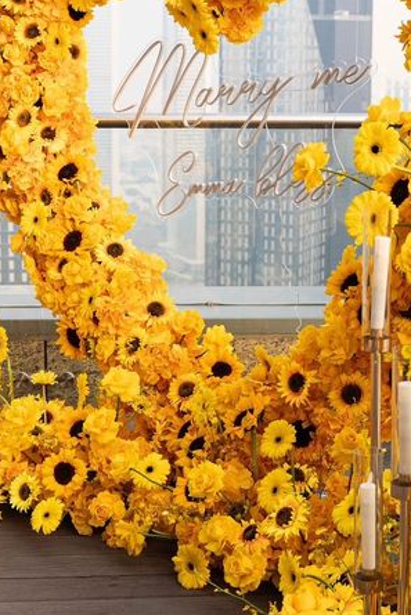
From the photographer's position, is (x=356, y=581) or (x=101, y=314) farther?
(x=101, y=314)

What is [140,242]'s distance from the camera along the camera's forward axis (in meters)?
3.62

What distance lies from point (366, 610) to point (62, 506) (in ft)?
3.78

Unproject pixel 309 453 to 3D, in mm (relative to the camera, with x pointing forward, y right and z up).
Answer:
(2635, 209, -295)

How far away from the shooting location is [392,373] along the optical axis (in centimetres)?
216

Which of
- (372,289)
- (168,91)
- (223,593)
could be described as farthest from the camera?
(168,91)

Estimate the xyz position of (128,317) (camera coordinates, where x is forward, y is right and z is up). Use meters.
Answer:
(2.82, -0.17, -0.02)

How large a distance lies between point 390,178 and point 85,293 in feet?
3.19

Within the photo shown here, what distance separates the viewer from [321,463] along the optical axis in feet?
8.67

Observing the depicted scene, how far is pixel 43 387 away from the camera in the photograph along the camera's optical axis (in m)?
3.13

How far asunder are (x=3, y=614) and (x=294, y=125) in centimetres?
168

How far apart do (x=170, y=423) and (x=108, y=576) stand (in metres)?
0.37

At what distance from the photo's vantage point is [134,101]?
341 centimetres

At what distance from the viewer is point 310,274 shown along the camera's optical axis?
147 inches

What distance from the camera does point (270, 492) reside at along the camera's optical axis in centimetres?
246

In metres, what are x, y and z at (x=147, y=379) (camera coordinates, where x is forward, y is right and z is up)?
(2.84, -0.13, -0.16)

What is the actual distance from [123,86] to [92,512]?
1.21 m

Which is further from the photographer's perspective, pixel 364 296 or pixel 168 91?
pixel 168 91

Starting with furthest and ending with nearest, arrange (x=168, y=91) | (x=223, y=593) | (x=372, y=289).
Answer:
(x=168, y=91) → (x=223, y=593) → (x=372, y=289)

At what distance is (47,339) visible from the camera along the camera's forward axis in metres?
3.60

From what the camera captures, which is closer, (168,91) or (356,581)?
(356,581)

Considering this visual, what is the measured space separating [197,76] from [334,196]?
57 centimetres

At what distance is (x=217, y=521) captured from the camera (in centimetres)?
248
